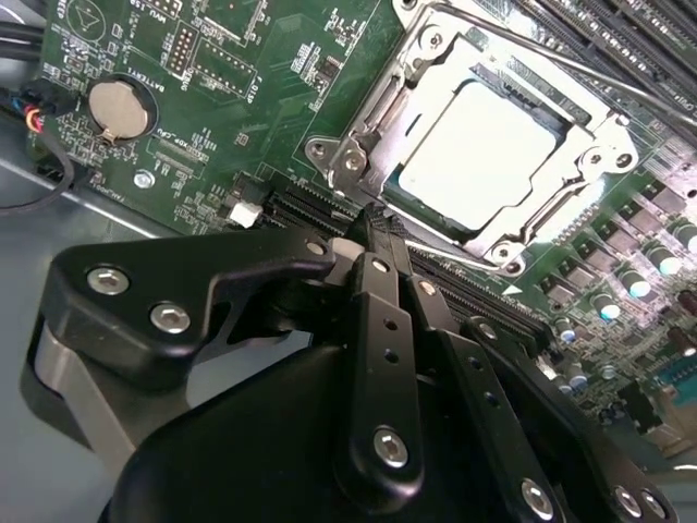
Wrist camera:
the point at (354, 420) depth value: 0.064 metres.
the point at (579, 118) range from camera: 0.145 metres.
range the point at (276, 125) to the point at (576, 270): 0.129 metres.
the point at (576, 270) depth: 0.172 metres.
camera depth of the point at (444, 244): 0.175 metres.
